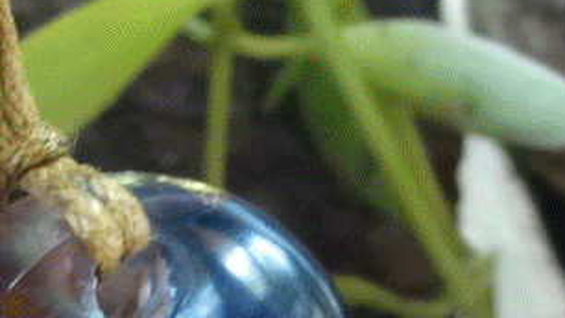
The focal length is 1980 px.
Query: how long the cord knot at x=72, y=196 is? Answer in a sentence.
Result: Physically, the cord knot at x=72, y=196 is about 1.0 cm in length.
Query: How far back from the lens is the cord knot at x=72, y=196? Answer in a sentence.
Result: The camera is separated from the cord knot at x=72, y=196 by 11.7 cm.
